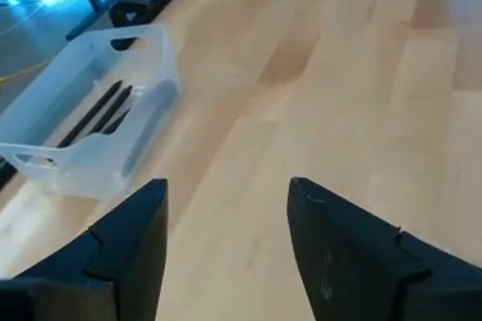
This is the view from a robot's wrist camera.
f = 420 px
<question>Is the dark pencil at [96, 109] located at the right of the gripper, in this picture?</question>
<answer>no</answer>
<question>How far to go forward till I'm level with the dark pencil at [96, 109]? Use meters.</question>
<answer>0.396 meters</answer>
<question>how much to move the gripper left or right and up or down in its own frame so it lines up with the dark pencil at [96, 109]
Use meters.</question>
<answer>left by 0.127 meters, then down by 0.093 meters</answer>
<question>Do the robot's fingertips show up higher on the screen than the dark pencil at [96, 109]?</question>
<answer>no</answer>
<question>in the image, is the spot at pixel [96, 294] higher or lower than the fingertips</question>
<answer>lower</answer>
